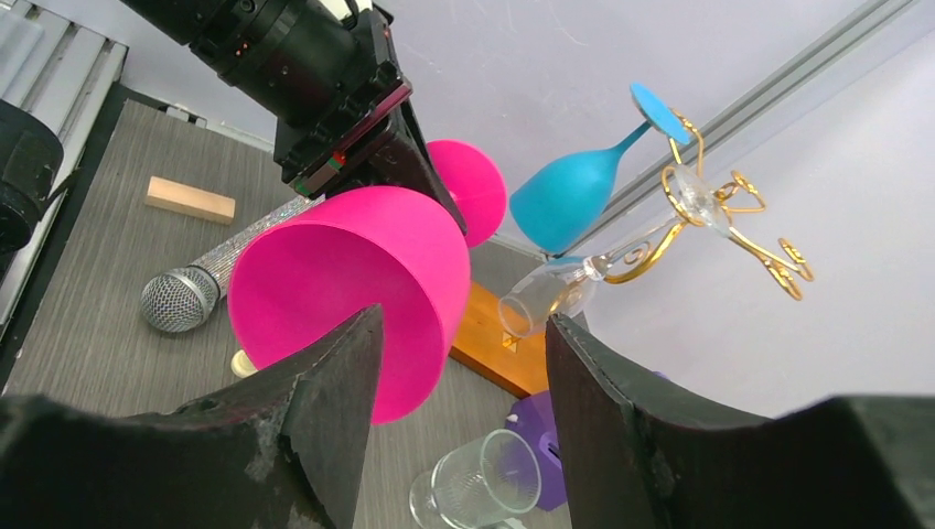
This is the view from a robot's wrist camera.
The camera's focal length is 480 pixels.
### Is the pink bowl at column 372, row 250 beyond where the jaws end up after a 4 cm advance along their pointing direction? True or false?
false

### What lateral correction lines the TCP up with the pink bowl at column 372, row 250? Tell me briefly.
Best guess: 3.0 cm left.

